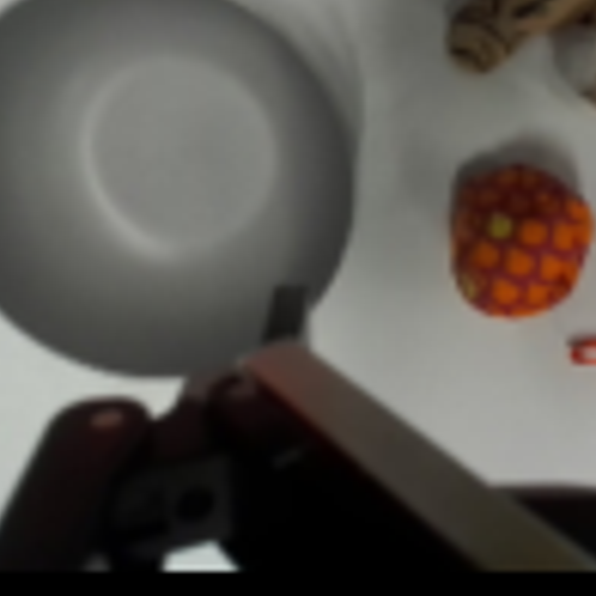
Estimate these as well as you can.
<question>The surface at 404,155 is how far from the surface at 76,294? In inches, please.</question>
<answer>Looks like 6.7 in.</answer>
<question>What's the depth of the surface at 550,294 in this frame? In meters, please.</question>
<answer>About 0.315 m from the camera.</answer>
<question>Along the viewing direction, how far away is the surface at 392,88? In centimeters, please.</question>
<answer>About 33.6 cm.</answer>
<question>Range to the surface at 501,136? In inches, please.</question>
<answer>Maybe 13.3 in.</answer>
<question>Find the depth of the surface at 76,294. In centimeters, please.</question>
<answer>It's about 36.5 cm away.</answer>
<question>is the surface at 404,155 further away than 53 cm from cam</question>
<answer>no</answer>
